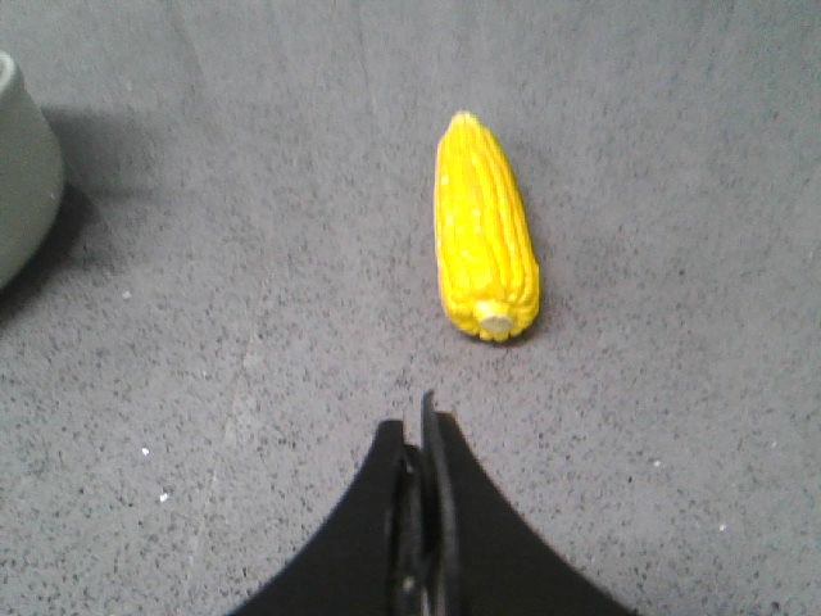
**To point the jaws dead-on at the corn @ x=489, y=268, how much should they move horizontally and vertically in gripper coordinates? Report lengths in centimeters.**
right: 3.6 cm, down: 2.5 cm

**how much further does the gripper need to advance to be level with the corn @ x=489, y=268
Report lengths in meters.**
0.192 m

